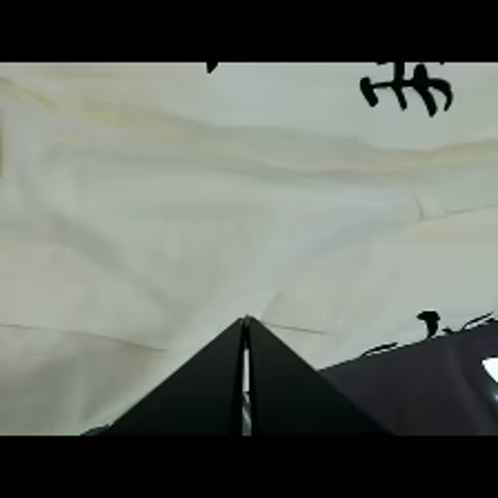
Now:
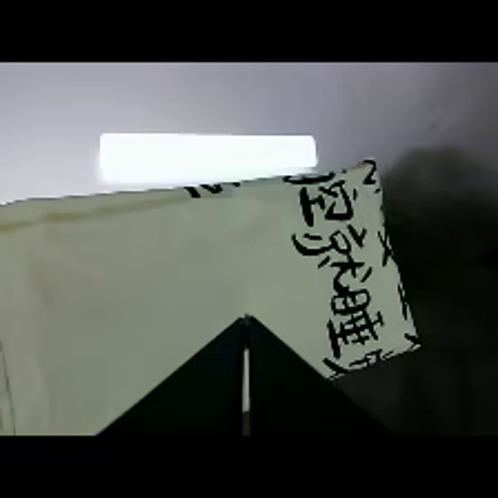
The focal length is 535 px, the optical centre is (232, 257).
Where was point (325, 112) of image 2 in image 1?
out of view
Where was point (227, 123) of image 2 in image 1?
out of view
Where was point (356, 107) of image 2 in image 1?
out of view
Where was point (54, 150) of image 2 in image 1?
out of view
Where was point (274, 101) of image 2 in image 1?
out of view
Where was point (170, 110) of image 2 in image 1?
out of view
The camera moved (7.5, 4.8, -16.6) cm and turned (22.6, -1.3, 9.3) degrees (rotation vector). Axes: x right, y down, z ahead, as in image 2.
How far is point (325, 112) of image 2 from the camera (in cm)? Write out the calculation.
Same point in image 1: out of view, so can't triangulate
Depth by eye ≈ 48.6 cm
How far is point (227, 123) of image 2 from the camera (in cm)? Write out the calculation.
Same point in image 1: out of view, so can't triangulate
Depth by eye ≈ 45.2 cm
